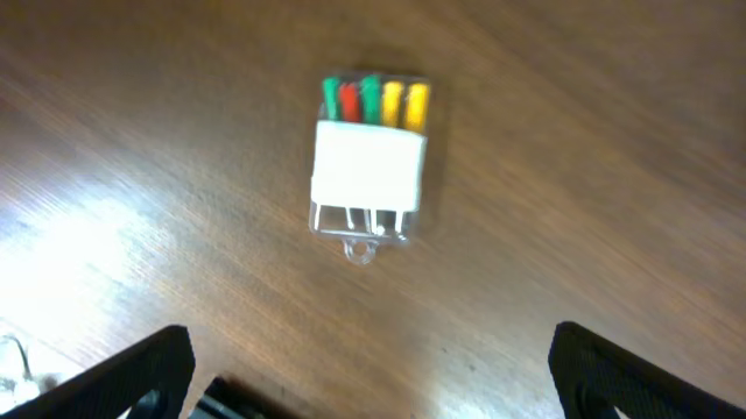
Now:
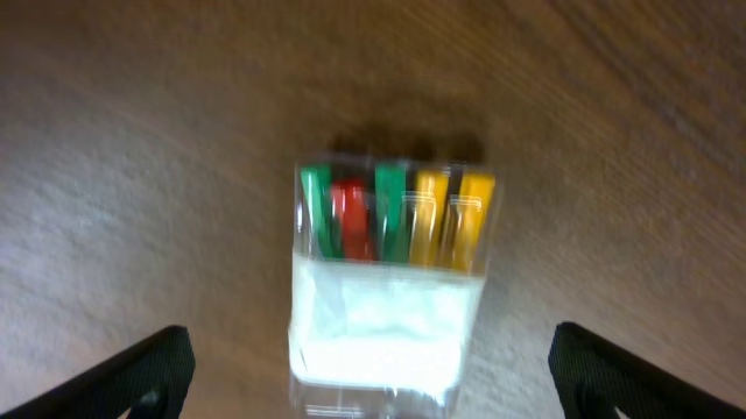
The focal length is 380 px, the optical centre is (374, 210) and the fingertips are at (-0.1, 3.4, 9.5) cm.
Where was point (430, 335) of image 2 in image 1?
[394, 167]
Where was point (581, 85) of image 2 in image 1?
[471, 42]
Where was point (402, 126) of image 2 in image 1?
[378, 63]
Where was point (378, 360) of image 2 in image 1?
[364, 184]
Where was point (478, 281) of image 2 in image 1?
[421, 136]
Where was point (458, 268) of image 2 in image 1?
[410, 129]
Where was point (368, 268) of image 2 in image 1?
[358, 126]
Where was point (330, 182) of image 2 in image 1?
[338, 85]
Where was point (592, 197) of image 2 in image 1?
[485, 104]
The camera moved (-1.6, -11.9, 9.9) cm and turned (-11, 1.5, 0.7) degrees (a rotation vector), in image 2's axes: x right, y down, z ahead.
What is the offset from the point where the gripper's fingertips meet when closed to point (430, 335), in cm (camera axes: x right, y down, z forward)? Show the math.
In image 1: (394, 167)
Lens distortion: small
Without the rotation = (394, 167) rotated by (11, -1.5, -0.7) degrees = (384, 90)
Parallax in y = 90 - 335 = -245 px
Pixels from centre = 90 - 210 = -120 px
Depth = (focal length * move down - pixels from centre * move ahead) / parallax = (380 * (-11.9) - (-120) * 9.9) / (-245) = (-4522 - (-1188)) / (-245) = -3334 / (-245) = 13.6 cm
Right of the camera = (x - centre x) * depth / focal length = (430 - 374) * 13.6 / 380 = 2.0 cm
Down from the camera = (y - centre y) * depth / focal length = (335 - 210) * 13.6 / 380 = 4.5 cm
Offset = (right, down, depth) - fingertips = (2.0, 4.5, 13.6) - (-0.1, 3.4, 9.5) = (2.1, 1.1, 4.1) cm
Would closing now pinch that exact spot? no
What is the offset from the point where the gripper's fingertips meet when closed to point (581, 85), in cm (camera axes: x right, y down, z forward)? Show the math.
In image 1: (471, 42)
Lens distortion: small
Without the rotation = (471, 42) rotated by (11, -1.5, -0.7) degrees = (468, -54)
Parallax in y = -54 - 85 = -139 px
Pixels from centre = -54 - 210 = -264 px
Depth = (focal length * move down - pixels from centre * move ahead) / parallax = (380 * (-11.9) - (-264) * 9.9) / (-139) = (-4522 - (-2613.6)) / (-139) = -1908.4 / (-139) = 13.7 cm
Right of the camera = (x - centre x) * depth / focal length = (581 - 374) * 13.7 / 380 = 7.5 cm
Down from the camera = (y - centre y) * depth / focal length = (85 - 210) * 13.7 / 380 = -4.5 cm
Offset = (right, down, depth) - fingertips = (7.5, -4.5, 13.7) - (-0.1, 3.4, 9.5) = (7.6, -7.9, 4.2) cm
Would closing now pinch that exact spot? no
